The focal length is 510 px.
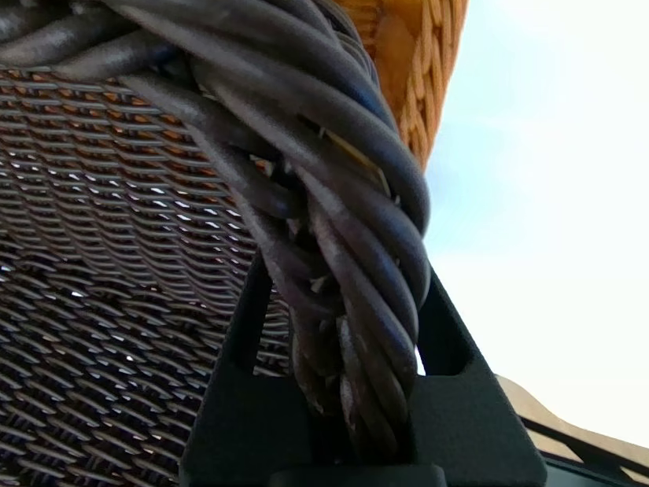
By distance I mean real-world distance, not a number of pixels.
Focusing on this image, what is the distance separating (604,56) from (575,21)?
0.93 inches

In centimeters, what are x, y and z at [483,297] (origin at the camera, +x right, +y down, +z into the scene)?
(10.7, 3.7, 35.5)

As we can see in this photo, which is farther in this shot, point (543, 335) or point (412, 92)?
point (543, 335)

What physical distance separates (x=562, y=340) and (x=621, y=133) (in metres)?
0.14

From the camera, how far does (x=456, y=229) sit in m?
0.34

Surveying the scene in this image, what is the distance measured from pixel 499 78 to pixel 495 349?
0.19m

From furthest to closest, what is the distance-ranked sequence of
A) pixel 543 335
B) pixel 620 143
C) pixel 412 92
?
pixel 543 335 > pixel 620 143 > pixel 412 92

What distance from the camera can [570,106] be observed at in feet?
0.94

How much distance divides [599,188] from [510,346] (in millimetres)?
125

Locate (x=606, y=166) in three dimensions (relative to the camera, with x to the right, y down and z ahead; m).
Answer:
(0.157, -0.043, 0.298)

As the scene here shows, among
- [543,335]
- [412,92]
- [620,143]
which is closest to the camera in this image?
[412,92]

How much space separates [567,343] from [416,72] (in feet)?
0.83

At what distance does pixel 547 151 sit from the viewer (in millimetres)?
301

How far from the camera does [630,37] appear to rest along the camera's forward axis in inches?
10.48

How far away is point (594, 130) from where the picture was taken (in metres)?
0.29

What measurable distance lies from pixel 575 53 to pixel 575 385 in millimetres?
223

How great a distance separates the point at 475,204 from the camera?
32.6 cm

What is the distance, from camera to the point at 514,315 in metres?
0.35

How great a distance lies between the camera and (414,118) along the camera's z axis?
0.19 m

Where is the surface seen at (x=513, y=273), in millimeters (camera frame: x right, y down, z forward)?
(122, 19, 341)

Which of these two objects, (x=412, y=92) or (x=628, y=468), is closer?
(x=412, y=92)

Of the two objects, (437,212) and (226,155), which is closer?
(226,155)

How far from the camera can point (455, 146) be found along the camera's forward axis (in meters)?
0.31
